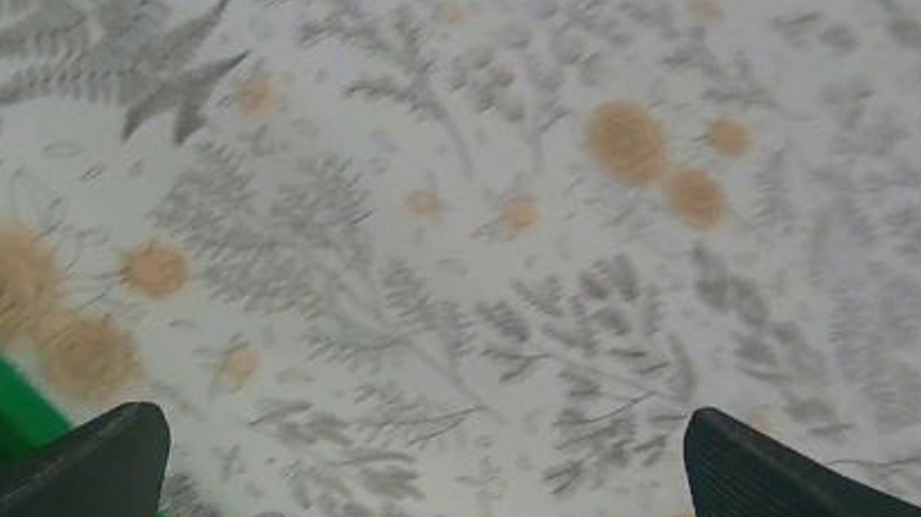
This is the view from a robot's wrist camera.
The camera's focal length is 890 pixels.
Question: How far off is the floral table cover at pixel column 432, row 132 from the hand's fingertips? Roughly is fine.
Answer: about 24 cm

